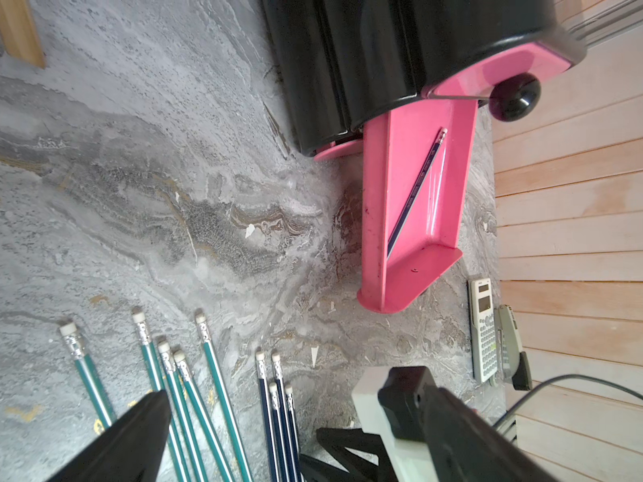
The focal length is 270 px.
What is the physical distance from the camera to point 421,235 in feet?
1.156

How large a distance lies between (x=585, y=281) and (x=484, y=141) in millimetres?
326

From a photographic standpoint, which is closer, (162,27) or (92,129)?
(92,129)

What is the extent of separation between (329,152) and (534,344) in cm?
66.4

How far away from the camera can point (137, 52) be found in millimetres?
176

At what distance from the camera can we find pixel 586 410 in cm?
56.9

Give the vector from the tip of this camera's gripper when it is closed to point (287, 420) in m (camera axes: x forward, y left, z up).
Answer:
(0.141, 0.021, -0.097)

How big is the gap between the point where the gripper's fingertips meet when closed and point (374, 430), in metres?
0.104

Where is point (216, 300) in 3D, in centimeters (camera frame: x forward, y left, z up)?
(20.0, 8.2, -4.3)

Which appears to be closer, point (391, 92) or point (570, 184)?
point (391, 92)

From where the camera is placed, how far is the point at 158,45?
0.186 m

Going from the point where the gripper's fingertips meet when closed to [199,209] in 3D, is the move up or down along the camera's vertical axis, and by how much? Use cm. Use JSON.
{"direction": "up", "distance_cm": 7.4}

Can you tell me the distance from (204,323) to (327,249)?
5.55 inches

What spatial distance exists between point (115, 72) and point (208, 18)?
0.299 ft

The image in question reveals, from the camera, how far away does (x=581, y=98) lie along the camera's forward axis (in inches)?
23.62

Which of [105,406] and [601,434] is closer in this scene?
[105,406]

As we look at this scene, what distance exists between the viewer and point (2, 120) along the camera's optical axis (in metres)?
0.129

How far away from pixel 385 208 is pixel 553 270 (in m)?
0.595

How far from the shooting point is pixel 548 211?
62.6cm

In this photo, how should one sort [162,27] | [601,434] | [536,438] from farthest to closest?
[536,438], [601,434], [162,27]

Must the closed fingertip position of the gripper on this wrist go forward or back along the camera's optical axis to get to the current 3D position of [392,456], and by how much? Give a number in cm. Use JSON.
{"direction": "forward", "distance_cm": 7.1}

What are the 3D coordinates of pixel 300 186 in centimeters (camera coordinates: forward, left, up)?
(26.6, 2.2, 4.9)

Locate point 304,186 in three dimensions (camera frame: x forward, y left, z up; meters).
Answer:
(0.269, 0.019, 0.050)

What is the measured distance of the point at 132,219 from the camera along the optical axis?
16.6 centimetres

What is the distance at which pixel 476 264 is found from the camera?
551 mm

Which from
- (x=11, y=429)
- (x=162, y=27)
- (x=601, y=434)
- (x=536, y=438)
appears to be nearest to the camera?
(x=11, y=429)

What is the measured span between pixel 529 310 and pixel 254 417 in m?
0.664
